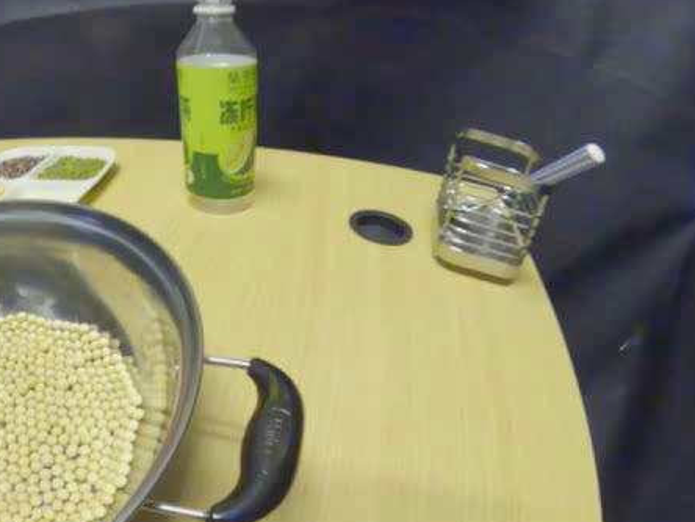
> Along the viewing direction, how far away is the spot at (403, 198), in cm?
51.0
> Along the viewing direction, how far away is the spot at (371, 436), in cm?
25.3
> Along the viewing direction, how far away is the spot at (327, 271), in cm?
37.6
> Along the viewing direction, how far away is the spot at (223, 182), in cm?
41.4
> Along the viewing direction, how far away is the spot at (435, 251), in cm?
41.3
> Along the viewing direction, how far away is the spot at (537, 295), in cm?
40.3
